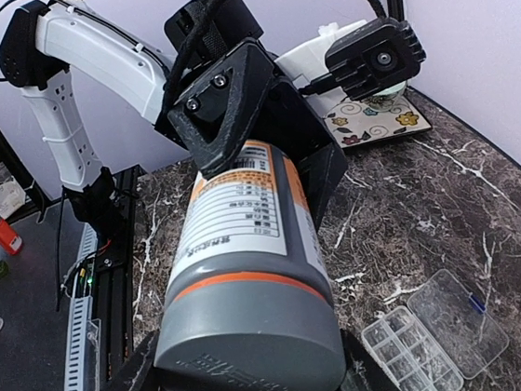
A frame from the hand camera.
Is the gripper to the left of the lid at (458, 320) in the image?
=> Yes.
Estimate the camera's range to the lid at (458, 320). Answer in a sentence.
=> The camera sees the lid at (458, 320) at a depth of 305 millimeters.
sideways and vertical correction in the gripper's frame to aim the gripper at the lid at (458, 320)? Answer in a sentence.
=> Aligning the claw with the lid at (458, 320) in the gripper's frame takes 253 millimeters to the right and 191 millimeters down.
